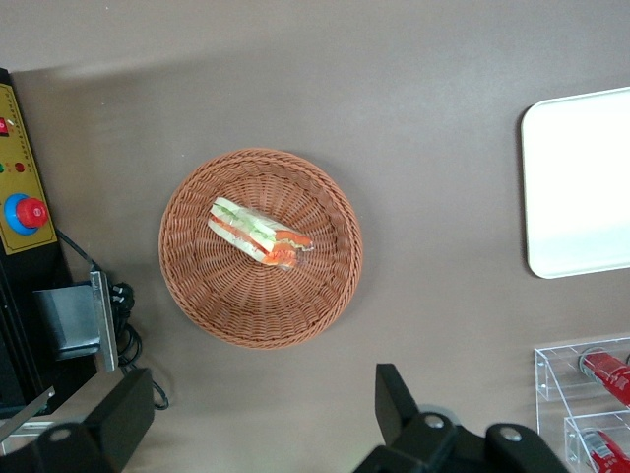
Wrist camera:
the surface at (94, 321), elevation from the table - 2.5 inches
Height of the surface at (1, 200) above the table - 4.1 inches
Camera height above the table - 23.1 inches
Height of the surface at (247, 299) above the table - 0.6 inches
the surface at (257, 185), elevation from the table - 0.6 inches
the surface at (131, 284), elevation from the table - 0.0 inches
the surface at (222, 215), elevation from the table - 2.2 inches
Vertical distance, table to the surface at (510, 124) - 0.0 inches
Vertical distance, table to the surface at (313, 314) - 1.5 inches
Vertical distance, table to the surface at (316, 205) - 0.6 inches
